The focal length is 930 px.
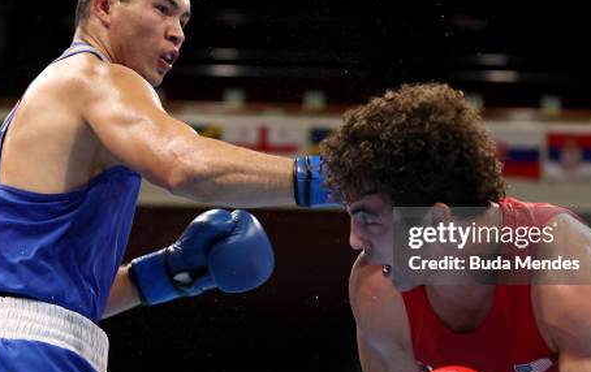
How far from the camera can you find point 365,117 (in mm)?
1850

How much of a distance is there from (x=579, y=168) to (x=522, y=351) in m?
4.21

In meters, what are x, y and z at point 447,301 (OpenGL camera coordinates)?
(0.32, -0.24, -1.95)

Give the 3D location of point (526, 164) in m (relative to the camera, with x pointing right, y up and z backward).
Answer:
(1.45, 0.13, -5.78)

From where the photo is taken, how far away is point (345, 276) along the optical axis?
4057mm

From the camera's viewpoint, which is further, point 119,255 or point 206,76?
point 206,76

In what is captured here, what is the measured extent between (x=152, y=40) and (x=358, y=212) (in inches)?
28.9

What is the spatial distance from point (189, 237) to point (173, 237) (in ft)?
6.04

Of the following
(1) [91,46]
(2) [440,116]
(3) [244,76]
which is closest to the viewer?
(2) [440,116]

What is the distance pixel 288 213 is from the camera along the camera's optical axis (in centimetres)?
549

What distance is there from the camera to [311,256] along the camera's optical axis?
4.51m

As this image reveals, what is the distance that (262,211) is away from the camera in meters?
5.16

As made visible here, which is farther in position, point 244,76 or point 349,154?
point 244,76

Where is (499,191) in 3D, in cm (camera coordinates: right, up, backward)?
(42, -1, -190)

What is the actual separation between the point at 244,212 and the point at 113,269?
477 mm

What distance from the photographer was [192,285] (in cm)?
243

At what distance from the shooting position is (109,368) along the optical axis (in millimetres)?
3589

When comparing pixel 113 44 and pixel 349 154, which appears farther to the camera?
pixel 113 44

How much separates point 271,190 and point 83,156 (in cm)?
41

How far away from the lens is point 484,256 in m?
1.87

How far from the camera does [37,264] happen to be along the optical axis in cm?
190

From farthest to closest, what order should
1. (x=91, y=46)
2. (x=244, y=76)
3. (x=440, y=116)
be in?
(x=244, y=76) > (x=91, y=46) > (x=440, y=116)

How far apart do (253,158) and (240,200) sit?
0.30 ft
